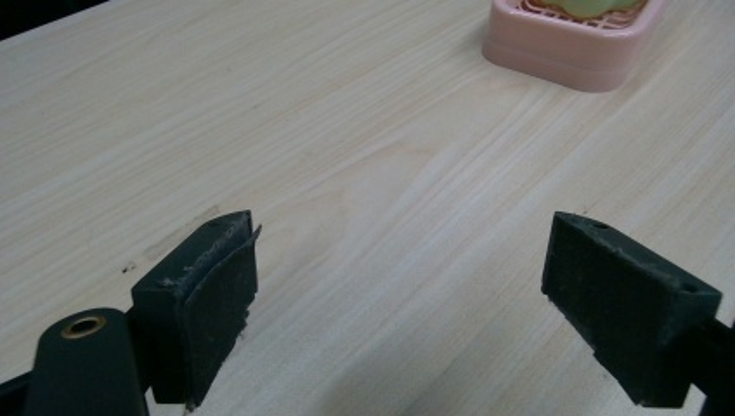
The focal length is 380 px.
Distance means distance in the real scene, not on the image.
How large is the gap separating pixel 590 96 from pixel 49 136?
0.337 metres

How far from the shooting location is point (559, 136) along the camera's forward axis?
0.664 ft

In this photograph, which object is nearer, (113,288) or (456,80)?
(113,288)

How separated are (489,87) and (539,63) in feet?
0.105

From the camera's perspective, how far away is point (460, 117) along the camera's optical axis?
0.713ft

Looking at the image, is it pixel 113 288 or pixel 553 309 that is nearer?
pixel 553 309

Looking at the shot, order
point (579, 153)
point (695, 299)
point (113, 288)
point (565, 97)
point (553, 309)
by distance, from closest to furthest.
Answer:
point (695, 299)
point (553, 309)
point (113, 288)
point (579, 153)
point (565, 97)

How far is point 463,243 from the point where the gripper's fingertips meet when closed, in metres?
0.067

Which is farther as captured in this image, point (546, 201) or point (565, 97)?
point (565, 97)

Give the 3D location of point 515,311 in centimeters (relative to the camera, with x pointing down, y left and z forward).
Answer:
(4.1, -5.9, 15.1)

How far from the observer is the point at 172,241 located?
0.185 m

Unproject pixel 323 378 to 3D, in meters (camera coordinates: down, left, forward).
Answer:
(0.065, 0.017, 0.143)

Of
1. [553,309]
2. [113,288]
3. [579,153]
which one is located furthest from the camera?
[579,153]

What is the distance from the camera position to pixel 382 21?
0.285 meters

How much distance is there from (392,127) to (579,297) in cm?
15.2

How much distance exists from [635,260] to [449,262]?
9.7 centimetres

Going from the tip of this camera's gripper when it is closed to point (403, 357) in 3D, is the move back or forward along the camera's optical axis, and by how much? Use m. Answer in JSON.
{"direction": "forward", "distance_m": 0.031}

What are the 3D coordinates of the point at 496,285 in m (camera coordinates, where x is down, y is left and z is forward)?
(0.032, -0.054, 0.158)

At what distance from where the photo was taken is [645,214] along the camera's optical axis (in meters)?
0.171

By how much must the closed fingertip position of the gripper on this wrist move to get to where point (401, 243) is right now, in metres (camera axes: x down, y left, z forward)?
(0.009, -0.006, 0.060)

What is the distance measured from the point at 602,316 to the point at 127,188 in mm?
227

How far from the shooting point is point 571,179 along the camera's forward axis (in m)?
0.186

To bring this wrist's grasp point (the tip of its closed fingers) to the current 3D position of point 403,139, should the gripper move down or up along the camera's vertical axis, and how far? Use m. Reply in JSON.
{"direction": "up", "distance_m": 0.046}

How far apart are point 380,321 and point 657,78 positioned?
0.715 ft

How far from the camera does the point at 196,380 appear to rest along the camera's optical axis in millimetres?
69

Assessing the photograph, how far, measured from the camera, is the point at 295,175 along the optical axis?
0.202 meters

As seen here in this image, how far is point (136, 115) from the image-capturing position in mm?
246
